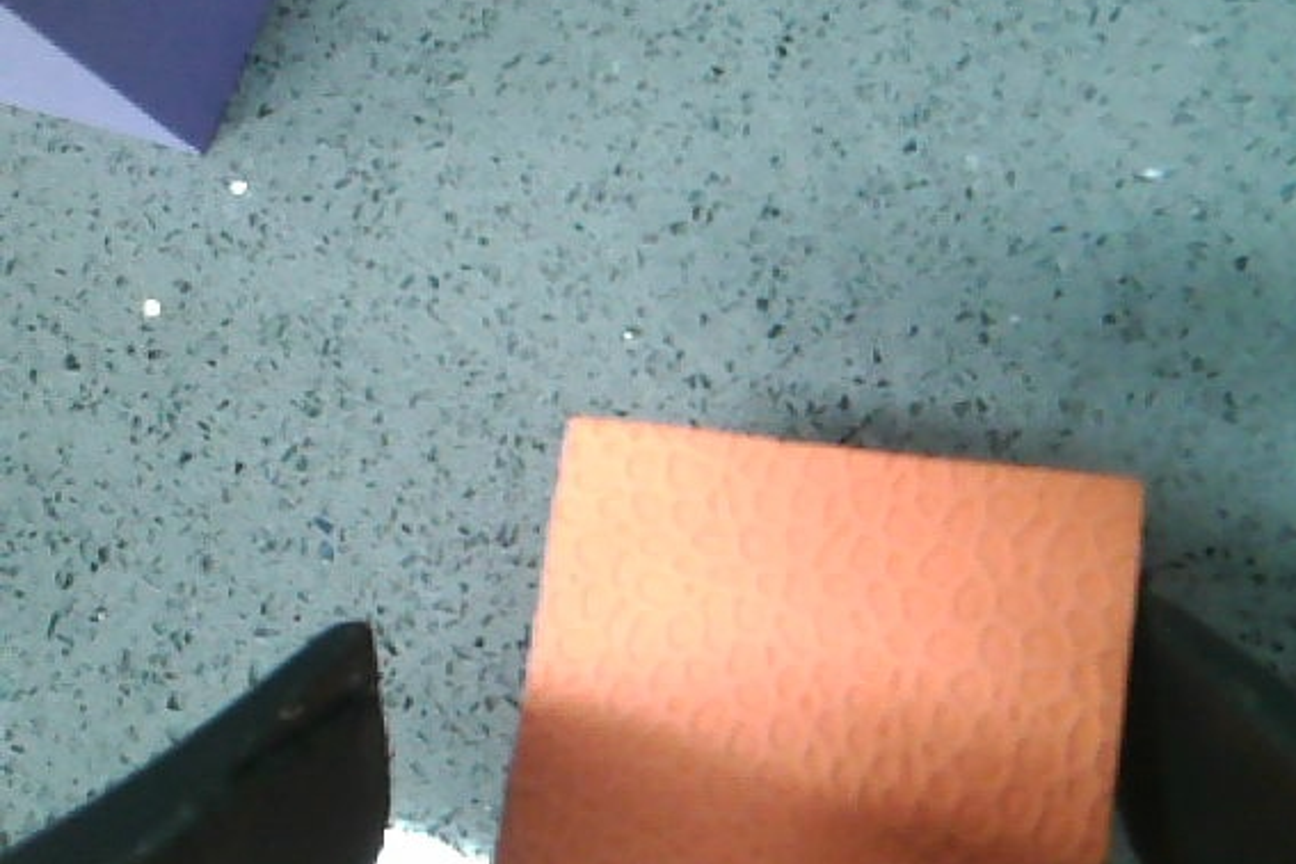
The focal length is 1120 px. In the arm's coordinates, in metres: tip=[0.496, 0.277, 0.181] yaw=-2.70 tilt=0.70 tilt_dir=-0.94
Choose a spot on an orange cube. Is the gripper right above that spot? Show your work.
Orange cube: at (821, 682)
Going straight down, the gripper lands at: (752, 691)
Offset right in the picture ≈ 0.007 m
Offset up in the picture ≈ 0.001 m
Picture right, in the arm's axes = (cos(yaw), sin(yaw)) = (cos(-2.70), sin(-2.70)) = (-0.904, -0.427)
Picture up, in the arm's axes = (-sin(yaw), cos(yaw)) = (0.427, -0.904)
Move = offset right * picture right + offset up * picture up = 0.007 * (-0.904, -0.427) + 0.001 * (0.427, -0.904) = (-0.006, -0.004) m
Target = tip + move = (0.496, 0.277) + (-0.006, -0.004) = (0.490, 0.273) m
Distance to move = sqrt((-0.006)^2 + (-0.004)^2) = 0.007 m
Lined up (within 0.02 m)? 0.007 < 0.02, so yes
